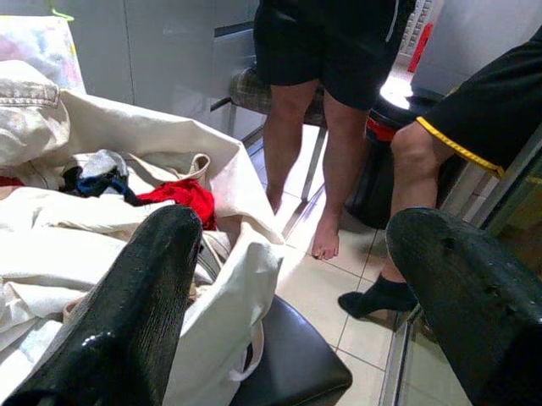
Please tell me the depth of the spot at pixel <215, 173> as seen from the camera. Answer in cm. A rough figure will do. 47 cm
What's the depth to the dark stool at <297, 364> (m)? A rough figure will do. 0.53 m
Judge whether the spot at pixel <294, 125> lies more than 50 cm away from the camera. Yes
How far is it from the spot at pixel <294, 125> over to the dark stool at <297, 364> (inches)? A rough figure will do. 27 in
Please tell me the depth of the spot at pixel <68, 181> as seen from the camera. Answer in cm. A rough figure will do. 43 cm
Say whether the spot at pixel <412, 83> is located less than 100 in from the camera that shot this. Yes
